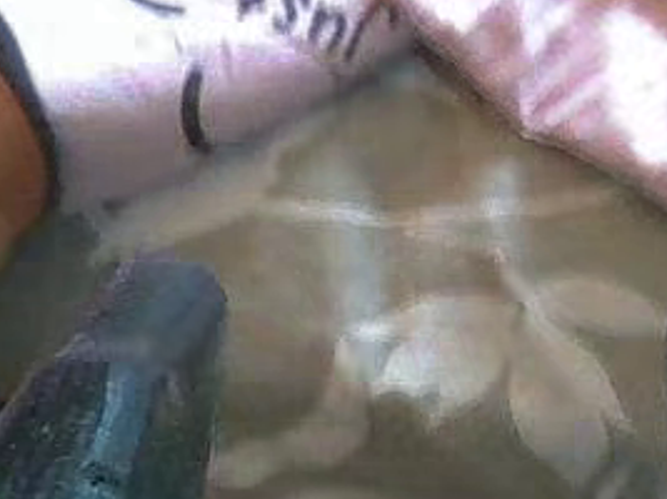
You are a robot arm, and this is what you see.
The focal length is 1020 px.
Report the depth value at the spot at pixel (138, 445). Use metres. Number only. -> 0.067
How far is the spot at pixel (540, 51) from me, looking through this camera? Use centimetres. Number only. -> 26.8
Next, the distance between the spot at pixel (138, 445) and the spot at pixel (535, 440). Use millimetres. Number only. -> 218
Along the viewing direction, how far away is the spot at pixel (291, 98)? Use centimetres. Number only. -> 27.6
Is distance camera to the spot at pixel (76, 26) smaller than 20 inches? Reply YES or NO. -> YES.
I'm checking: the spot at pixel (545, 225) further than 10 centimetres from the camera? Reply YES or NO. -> YES.
